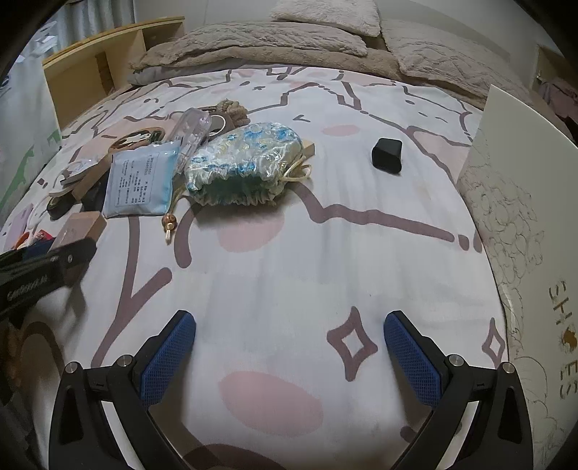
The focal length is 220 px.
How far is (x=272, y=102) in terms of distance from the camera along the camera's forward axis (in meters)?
0.288

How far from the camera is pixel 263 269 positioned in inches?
4.84

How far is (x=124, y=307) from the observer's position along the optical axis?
0.108 meters

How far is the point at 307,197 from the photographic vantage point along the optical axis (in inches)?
6.13

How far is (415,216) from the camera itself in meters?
0.144

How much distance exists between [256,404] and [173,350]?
4.4 centimetres

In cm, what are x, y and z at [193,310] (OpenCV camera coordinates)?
(-5.2, 3.3, 10.9)

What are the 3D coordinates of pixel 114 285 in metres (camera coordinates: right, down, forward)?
(-0.122, 0.026, 0.118)

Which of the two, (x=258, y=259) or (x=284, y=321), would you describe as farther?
(x=258, y=259)

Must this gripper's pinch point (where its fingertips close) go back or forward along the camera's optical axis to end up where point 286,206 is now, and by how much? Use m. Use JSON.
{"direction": "forward", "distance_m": 0.022}

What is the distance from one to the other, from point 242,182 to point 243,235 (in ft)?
0.110

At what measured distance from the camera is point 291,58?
47.3cm

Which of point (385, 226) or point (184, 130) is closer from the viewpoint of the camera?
point (385, 226)

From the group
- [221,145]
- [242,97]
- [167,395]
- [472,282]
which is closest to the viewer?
[167,395]

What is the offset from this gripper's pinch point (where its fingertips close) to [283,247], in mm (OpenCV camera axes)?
(-6, -37, 2)

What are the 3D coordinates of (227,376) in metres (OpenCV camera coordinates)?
(-0.030, 0.060, 0.089)

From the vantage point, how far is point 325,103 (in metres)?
0.275

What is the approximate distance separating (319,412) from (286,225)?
108 mm

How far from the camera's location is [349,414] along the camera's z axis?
0.076 metres

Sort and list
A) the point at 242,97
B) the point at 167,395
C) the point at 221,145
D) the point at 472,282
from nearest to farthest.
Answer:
the point at 167,395
the point at 472,282
the point at 221,145
the point at 242,97

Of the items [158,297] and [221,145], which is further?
[221,145]

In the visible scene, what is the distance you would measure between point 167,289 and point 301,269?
0.081 m

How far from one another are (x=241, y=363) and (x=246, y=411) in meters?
0.024

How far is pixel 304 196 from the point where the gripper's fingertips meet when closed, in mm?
79

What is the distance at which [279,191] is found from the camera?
0.142 m

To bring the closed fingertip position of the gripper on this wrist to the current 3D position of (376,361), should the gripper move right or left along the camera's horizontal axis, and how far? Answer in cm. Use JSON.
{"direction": "right", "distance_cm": 3.9}

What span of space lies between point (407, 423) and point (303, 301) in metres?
0.084
